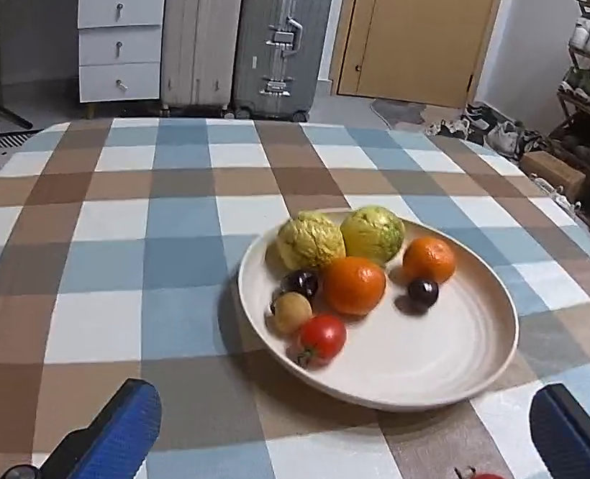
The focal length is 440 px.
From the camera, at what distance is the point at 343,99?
2.371 metres

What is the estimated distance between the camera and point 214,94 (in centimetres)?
175.8

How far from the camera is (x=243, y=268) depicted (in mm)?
297

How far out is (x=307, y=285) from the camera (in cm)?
29.9

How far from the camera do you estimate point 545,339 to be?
0.309 m

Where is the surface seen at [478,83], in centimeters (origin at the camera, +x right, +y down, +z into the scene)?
(113.5, -100.7, 251.4)

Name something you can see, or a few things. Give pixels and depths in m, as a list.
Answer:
- small brown fruit (293, 312): 0.274 m
- cream plate (442, 359): 0.280 m

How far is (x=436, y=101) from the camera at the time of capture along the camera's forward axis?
2.568 m

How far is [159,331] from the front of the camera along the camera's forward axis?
279mm

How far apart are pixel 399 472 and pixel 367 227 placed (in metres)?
0.179

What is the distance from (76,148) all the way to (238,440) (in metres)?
0.419

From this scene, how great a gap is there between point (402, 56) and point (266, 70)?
3.364 ft

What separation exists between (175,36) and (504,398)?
1711 millimetres

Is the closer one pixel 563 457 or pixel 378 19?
pixel 563 457

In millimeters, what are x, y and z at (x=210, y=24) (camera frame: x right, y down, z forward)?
(-347, -837, 1573)

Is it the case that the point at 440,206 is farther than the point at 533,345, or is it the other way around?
the point at 440,206

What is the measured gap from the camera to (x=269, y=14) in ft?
5.193

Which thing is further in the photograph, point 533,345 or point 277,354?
point 533,345
